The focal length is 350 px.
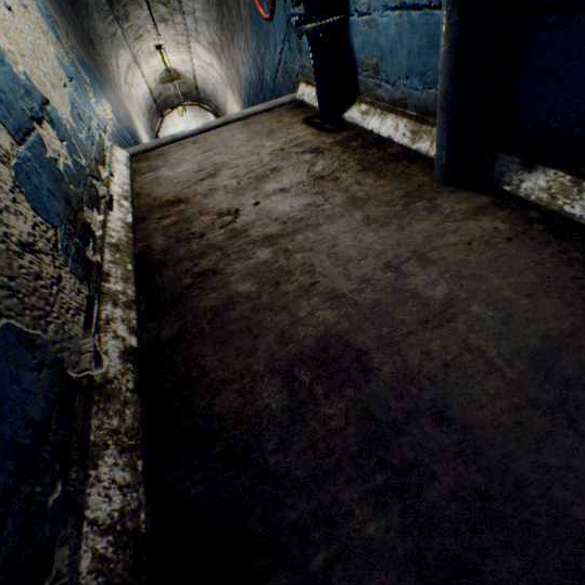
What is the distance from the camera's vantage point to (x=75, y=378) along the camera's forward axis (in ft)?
3.07

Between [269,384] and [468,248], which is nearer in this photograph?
[269,384]

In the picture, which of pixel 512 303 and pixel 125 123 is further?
pixel 125 123

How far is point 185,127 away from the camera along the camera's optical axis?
415 inches

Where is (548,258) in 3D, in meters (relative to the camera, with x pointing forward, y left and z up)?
(1.10, -0.84, 0.11)

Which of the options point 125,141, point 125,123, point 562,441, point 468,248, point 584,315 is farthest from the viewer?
point 125,123

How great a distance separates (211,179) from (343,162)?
33.1 inches

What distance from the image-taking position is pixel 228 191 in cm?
200

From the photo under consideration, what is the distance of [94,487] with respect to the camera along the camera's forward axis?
0.78m

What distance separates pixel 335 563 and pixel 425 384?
0.44 meters

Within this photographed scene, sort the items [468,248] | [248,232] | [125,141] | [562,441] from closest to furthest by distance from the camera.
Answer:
[562,441] < [468,248] < [248,232] < [125,141]

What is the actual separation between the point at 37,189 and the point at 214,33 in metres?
5.07

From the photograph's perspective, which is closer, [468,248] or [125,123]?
[468,248]

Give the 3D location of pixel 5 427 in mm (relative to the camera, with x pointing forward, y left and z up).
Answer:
(656, 515, -240)

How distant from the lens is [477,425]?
2.63ft

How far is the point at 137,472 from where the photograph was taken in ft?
2.83

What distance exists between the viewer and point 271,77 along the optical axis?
369cm

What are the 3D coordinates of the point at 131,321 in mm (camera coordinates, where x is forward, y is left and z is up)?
(1264, 571, -101)

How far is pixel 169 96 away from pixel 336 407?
302 inches

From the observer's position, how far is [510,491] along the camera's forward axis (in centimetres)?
70

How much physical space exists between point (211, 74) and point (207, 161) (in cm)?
481

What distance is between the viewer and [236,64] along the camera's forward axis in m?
4.88

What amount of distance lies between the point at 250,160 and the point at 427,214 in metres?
1.33
